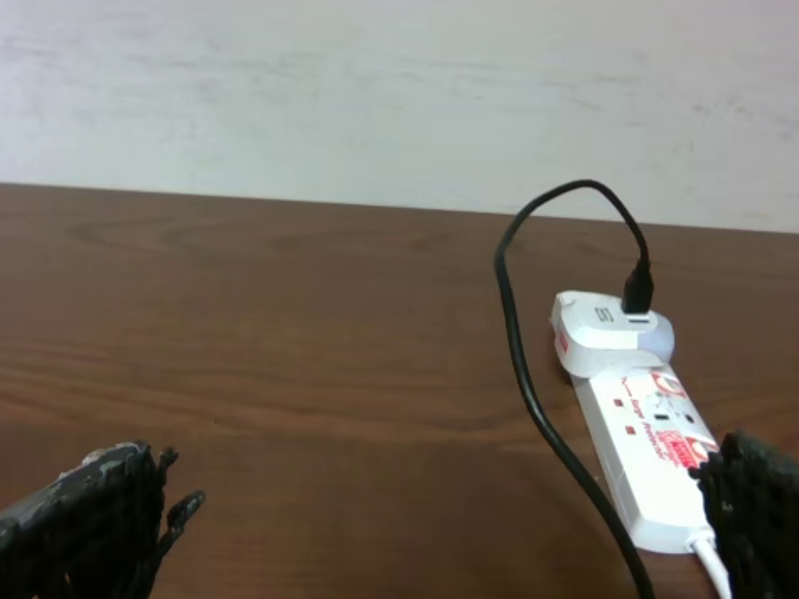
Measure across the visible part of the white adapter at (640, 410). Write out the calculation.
Actual size ~ 16.0 cm
Opposite edges: (597, 294), (694, 551)
Apparent size = sqrt((694 - 597)**2 + (551 - 294)**2) = 275 px
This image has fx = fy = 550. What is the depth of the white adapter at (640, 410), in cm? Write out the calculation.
Distance from the camera = focal length * actual size / apparent size = 550 * 16.0 / 275 = 32.0 cm
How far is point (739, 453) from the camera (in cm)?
9.0
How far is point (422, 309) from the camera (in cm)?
45.1
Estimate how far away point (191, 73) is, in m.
0.549
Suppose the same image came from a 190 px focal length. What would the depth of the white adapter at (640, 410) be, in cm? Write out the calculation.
Distance from the camera = focal length * actual size / apparent size = 190 * 16.0 / 275 = 11.1 cm
